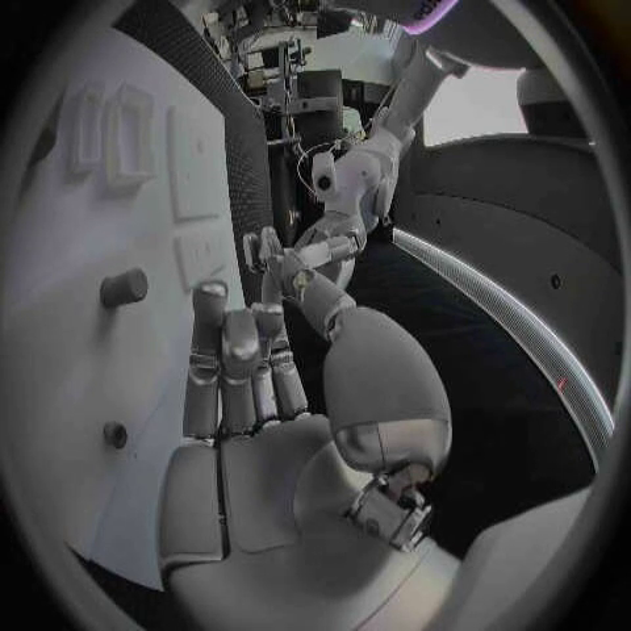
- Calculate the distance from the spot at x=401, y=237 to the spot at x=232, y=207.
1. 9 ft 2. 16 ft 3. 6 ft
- 1. 9 ft
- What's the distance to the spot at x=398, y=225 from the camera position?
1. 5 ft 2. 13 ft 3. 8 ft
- 3. 8 ft
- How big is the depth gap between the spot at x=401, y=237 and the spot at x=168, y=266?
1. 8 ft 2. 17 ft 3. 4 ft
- 1. 8 ft
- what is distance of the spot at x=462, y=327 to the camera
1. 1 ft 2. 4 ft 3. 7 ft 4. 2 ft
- 2. 4 ft
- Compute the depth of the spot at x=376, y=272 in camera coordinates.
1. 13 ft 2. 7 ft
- 2. 7 ft
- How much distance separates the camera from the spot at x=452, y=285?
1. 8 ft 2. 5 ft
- 2. 5 ft
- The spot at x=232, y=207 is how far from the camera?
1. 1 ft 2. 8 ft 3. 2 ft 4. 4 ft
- 1. 1 ft
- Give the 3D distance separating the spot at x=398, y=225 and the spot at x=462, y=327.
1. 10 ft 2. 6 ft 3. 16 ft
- 2. 6 ft
